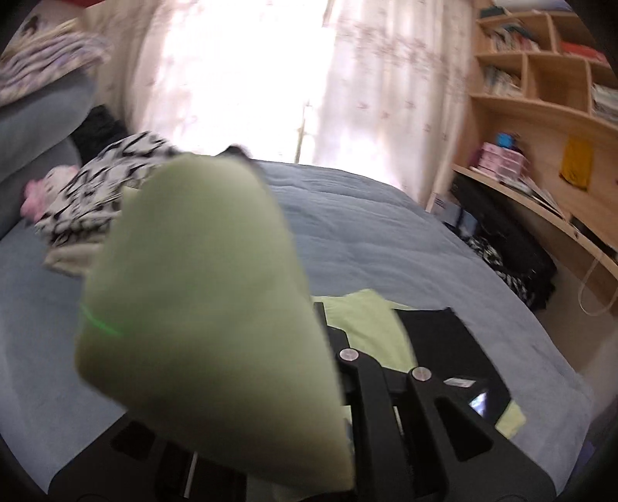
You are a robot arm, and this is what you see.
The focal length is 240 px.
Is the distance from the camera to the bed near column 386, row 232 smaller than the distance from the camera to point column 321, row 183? Yes.
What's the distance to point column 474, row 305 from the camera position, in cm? 40.8
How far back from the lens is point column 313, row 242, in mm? 515
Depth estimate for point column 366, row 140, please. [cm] 126.4
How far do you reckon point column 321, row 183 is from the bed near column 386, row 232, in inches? 15.0
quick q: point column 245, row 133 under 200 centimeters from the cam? Yes.
